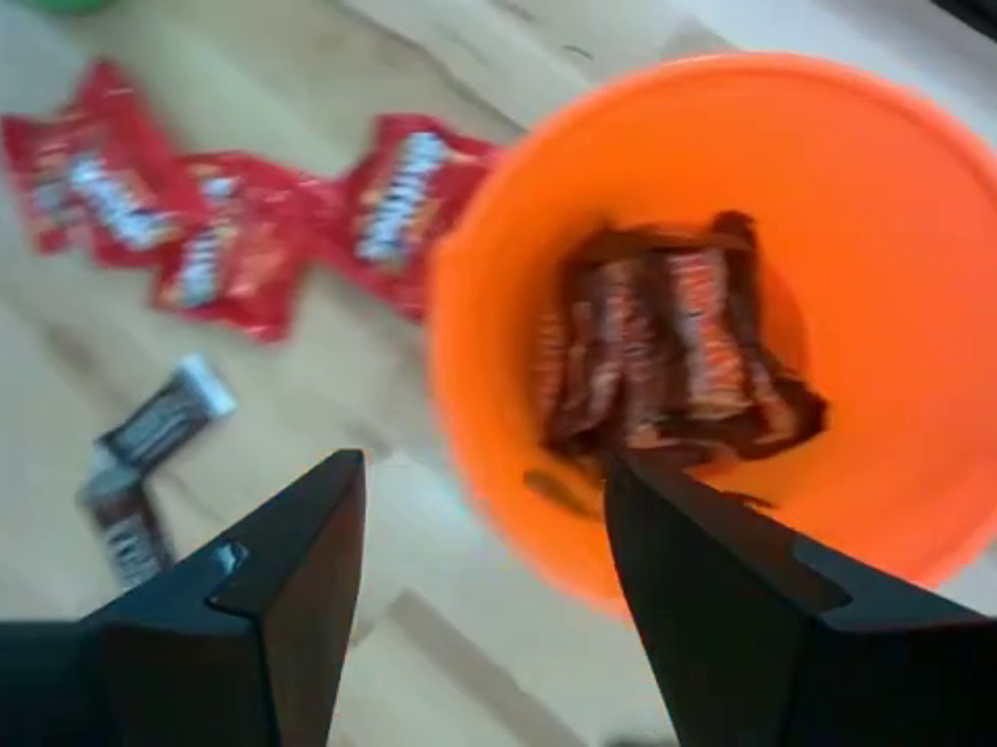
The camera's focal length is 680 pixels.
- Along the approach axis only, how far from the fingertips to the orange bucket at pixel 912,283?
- 8.9 centimeters.
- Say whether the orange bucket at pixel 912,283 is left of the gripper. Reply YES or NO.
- NO.
